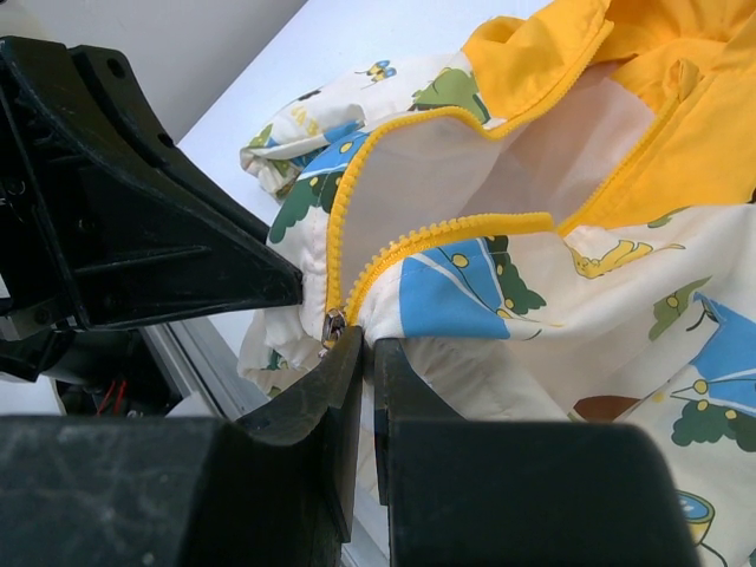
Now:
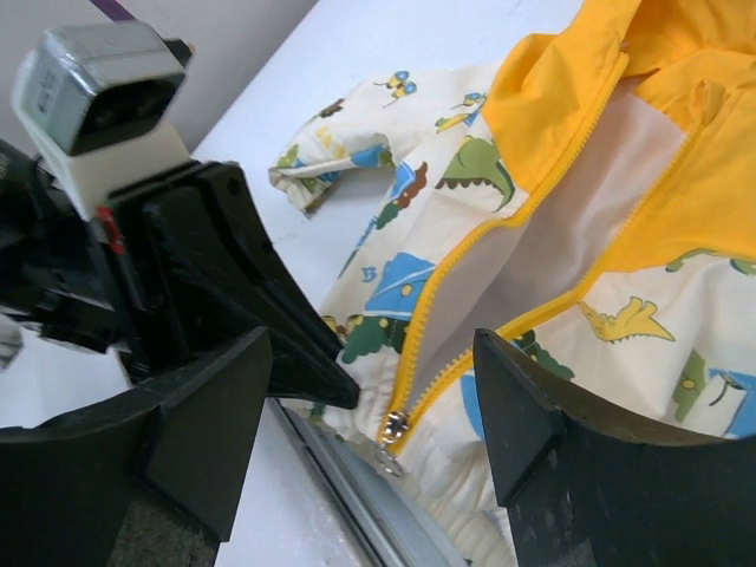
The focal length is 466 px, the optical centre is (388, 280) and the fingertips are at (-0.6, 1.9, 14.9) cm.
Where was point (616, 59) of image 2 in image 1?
[601, 25]
